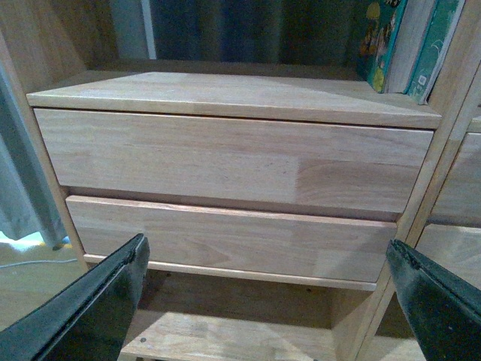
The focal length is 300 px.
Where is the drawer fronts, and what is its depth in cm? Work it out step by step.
Location: (226, 161)
Endpoints: (48, 153), (416, 176)
Apparent size = sqrt((416 - 48)**2 + (176 - 153)**2) = 369 px
Physical size ~ 53.4 cm
Depth = focal length * physical size / apparent size = 300 * 53.4 / 369 = 43.4 cm
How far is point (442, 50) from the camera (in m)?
0.362
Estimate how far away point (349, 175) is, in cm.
41.1
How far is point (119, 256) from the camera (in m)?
0.085
